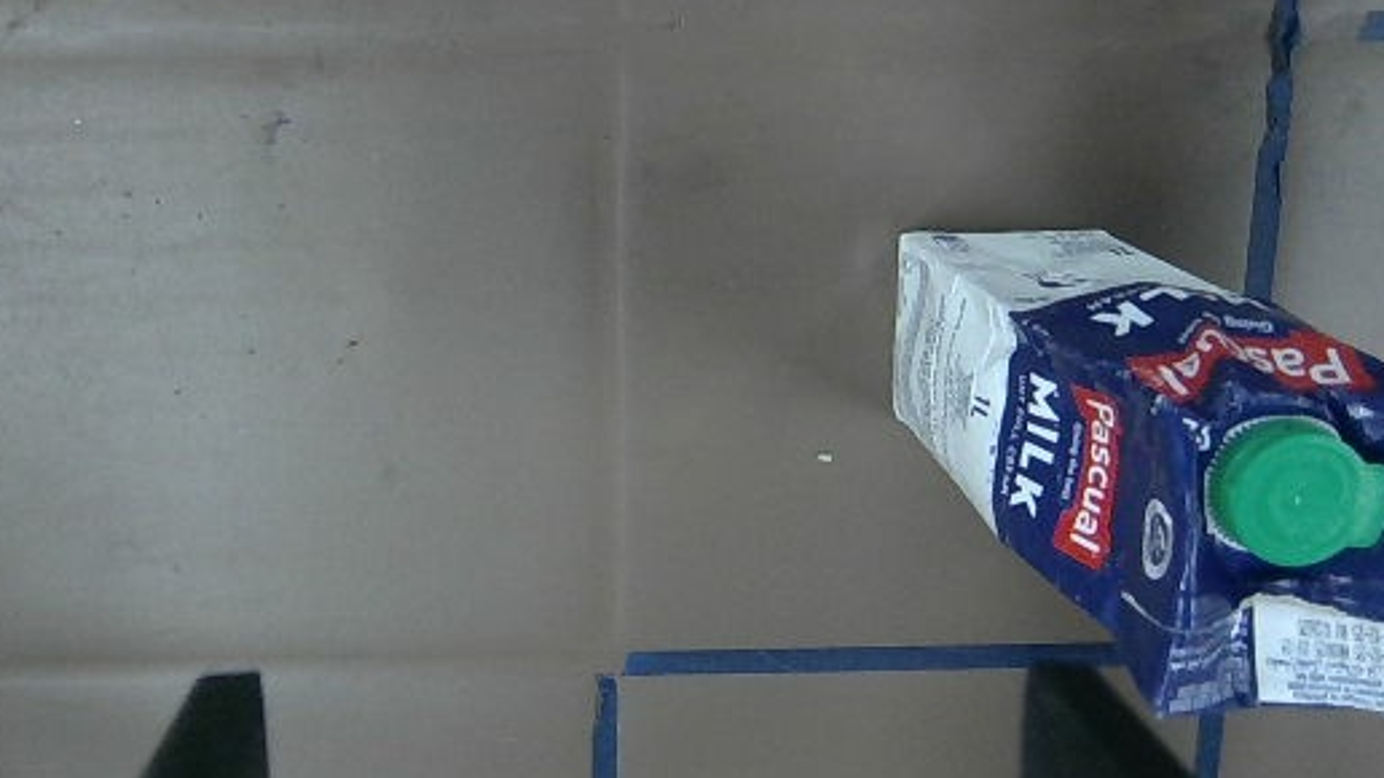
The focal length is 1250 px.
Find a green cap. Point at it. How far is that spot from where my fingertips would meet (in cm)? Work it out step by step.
Where the fingertips would meet: pixel (637, 699), depth ≈ 16.0 cm
Green cap: pixel (1294, 494), depth ≈ 26.4 cm
Forward = object depth − fingertip depth = 26.4 − 16.0 = 10.4 cm
Right of the fingertips ≈ 14.8 cm
Down from the fingertips ≈ -0.6 cm
Total distance = √(forward² + right² + down²) = √(10.4² + 14.8² + (-0.6)²) = 18.1 cm
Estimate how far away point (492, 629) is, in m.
0.473
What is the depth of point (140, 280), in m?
0.446
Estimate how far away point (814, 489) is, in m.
0.463
